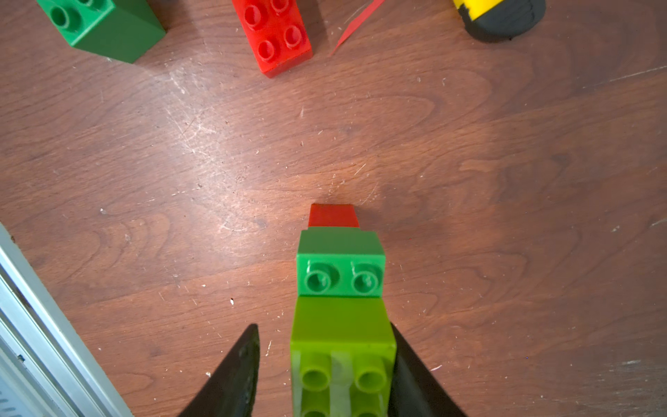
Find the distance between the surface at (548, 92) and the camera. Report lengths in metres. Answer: About 0.151 m from the camera.
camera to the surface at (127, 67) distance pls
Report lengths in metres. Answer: Estimated at 0.150 m.
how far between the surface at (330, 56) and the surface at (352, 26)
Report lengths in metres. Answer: About 0.019 m.
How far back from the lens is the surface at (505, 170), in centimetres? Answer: Its depth is about 16.8 cm.
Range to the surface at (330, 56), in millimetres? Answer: 146 mm from the camera.
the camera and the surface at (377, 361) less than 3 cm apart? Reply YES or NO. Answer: NO
